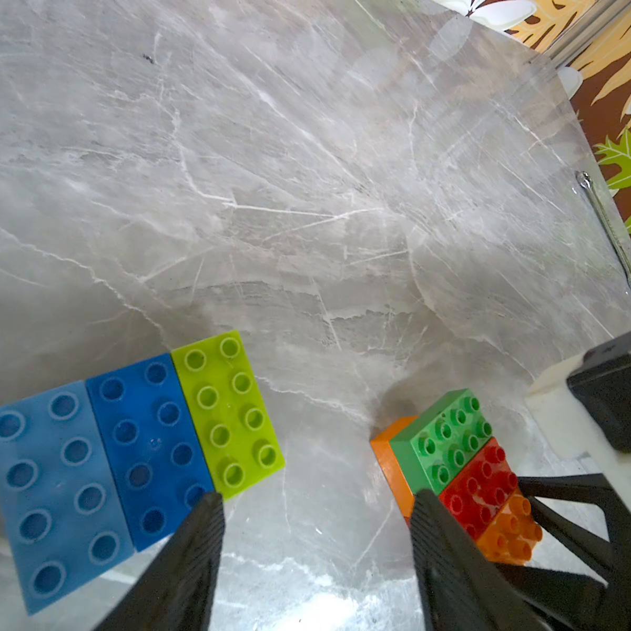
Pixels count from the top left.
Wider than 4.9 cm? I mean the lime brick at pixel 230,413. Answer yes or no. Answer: no
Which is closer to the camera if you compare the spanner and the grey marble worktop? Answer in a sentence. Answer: That's the grey marble worktop.
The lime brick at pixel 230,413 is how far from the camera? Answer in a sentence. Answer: The lime brick at pixel 230,413 sits about 15.7 cm away.
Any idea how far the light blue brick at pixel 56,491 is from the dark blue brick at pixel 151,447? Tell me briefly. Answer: Around 3.1 cm, point to point.
